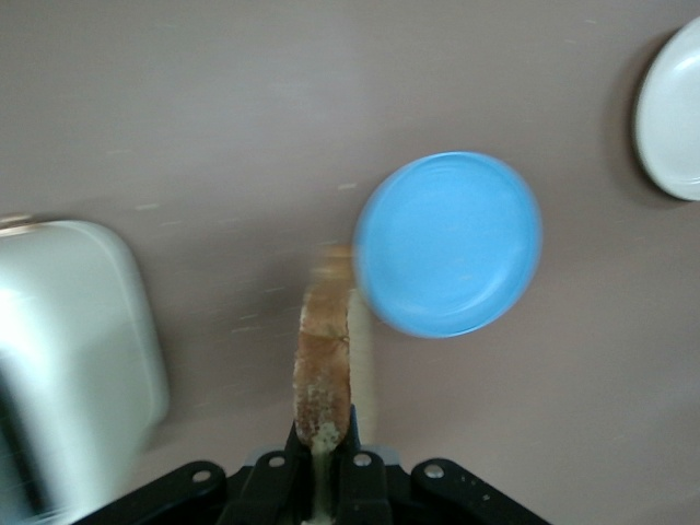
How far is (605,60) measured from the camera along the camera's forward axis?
449mm

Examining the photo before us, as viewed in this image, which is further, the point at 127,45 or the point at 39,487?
the point at 127,45

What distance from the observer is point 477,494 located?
101mm

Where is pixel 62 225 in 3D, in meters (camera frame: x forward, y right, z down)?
(0.368, -0.255, -0.036)

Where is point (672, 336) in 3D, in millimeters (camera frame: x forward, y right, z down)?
(554, 420, 91)

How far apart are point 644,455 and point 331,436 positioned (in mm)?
669

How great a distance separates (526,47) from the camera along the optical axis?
0.432 metres

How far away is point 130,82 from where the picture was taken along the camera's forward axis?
1.245 ft

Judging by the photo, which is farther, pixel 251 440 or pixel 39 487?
pixel 251 440

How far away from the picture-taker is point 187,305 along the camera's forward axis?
1.432ft

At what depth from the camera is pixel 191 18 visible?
37.6 centimetres

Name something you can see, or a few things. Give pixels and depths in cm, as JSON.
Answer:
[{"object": "slice", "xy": [324, 366], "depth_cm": 12.6}, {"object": "blue plate", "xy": [447, 245], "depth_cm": 46.4}]

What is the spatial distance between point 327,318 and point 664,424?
0.660 meters

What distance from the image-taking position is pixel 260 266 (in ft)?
1.443

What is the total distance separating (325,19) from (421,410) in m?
0.439

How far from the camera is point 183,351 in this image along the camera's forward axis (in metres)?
0.447

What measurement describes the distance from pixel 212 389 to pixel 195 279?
0.415 feet

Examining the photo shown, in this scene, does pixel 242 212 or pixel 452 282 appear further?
pixel 452 282
